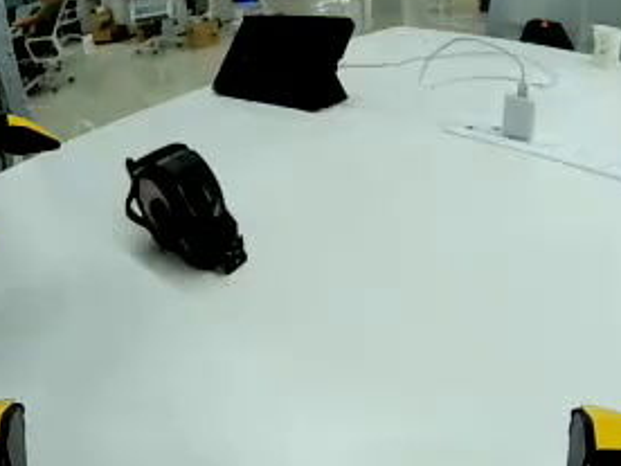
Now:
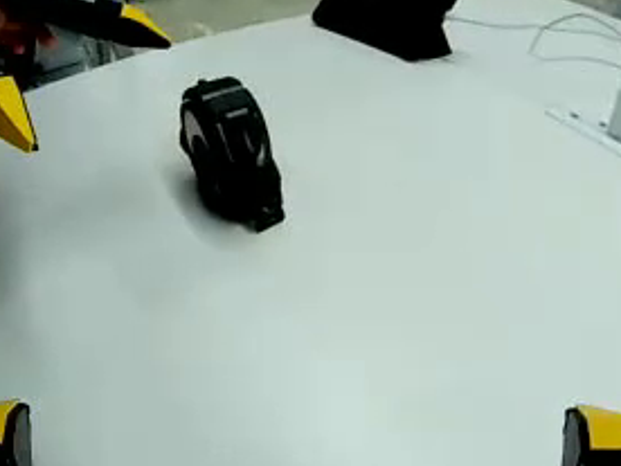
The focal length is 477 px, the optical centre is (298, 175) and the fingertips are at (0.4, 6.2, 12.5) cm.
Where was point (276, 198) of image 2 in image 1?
[236, 242]
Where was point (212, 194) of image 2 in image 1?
[180, 248]
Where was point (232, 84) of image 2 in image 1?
[179, 148]
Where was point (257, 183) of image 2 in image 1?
[217, 232]
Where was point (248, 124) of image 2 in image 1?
[204, 179]
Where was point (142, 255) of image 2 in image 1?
[124, 314]
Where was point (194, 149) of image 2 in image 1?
[151, 213]
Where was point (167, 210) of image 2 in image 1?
[134, 272]
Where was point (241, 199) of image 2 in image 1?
[206, 248]
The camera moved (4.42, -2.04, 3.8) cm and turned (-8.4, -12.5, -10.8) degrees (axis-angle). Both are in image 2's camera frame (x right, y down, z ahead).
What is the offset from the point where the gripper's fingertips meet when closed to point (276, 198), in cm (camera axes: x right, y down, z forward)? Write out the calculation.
In image 1: (236, 242)
Lens distortion: small
With the camera's turn undone = (236, 242) rotated by (8.4, 12.5, 10.8) degrees = (335, 169)
Disparity in x = 335 - 276 = 59 px
Pixels from centre = 335 - 298 = 37 px
Depth = (focal length · move right - pixels from centre · move ahead) / disparity = (477 · 4.42 - 37 · 3.8) / 59 = (2108.34 - 140.6) / 59 = 1967.74 / 59 = 33.4 cm
Right of the camera = (x - centre x) · depth / focal length = (276 - 298) · 33.4 / 477 = -1.5 cm
Down from the camera = (y - centre y) · depth / focal length = (198 - 175) · 33.4 / 477 = 1.6 cm
Offset = (right, down, depth) - fingertips = (-1.5, 1.6, 33.4) - (0.4, 6.2, 12.5) = (-1.9, -4.6, 20.9) cm
Between the fingers? no
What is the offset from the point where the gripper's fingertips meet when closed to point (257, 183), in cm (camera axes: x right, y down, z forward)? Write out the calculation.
In image 1: (217, 232)
Lens distortion: small
With the camera's turn undone = (217, 232) rotated by (8.4, 12.5, 10.8) degrees = (319, 155)
Disparity in x = 319 - 257 = 62 px
Pixels from centre = 319 - 298 = 21 px
Depth = (focal length · move right - pixels from centre · move ahead) / disparity = (477 · 4.42 - 21 · 3.8) / 62 = (2108.34 - 79.8) / 62 = 2028.54 / 62 = 32.7 cm
Right of the camera = (x - centre x) · depth / focal length = (257 - 298) · 32.7 / 477 = -2.8 cm
Down from the camera = (y - centre y) · depth / focal length = (183 - 175) · 32.7 / 477 = 0.5 cm
Offset = (right, down, depth) - fingertips = (-2.8, 0.5, 32.7) - (0.4, 6.2, 12.5) = (-3.2, -5.7, 20.2) cm
Between the fingers? no
